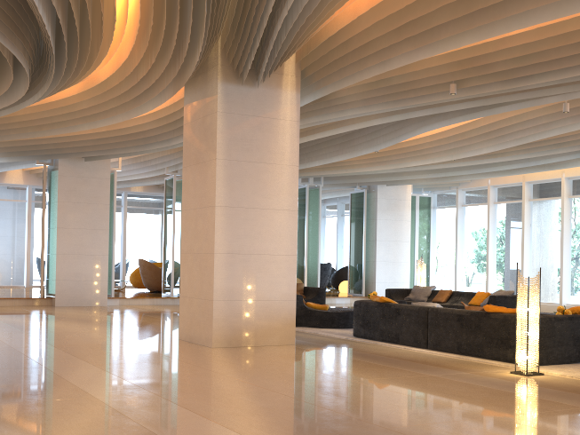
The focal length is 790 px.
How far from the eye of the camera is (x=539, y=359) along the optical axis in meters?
8.89

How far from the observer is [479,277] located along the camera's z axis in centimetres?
2311

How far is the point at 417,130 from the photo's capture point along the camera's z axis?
1429 cm

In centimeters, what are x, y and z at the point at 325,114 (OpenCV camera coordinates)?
(58, -167, 1297)

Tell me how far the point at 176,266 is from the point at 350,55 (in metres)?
12.4

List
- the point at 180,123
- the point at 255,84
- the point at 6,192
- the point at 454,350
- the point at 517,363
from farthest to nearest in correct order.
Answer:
the point at 6,192 → the point at 180,123 → the point at 255,84 → the point at 454,350 → the point at 517,363

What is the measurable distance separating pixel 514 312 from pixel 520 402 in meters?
2.84

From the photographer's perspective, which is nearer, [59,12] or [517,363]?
[59,12]

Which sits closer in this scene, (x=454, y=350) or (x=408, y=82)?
(x=454, y=350)

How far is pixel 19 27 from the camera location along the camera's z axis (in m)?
9.14

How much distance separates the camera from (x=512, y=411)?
612 cm

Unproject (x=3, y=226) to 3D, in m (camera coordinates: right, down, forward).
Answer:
(-9.24, 0.31, 25.62)

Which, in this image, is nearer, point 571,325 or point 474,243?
point 571,325

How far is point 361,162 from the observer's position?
19682 millimetres

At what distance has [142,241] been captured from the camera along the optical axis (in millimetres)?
27775

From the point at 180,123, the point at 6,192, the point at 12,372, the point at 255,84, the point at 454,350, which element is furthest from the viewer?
the point at 6,192

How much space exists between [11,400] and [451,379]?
4152 mm

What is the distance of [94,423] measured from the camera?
5.40 m

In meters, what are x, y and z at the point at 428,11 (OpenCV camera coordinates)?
(1.43, -2.12, 8.20)

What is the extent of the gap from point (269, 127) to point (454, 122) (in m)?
3.73

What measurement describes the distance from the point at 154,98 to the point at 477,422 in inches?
325

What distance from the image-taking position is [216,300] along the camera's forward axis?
1039 cm

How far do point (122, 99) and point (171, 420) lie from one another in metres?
8.28
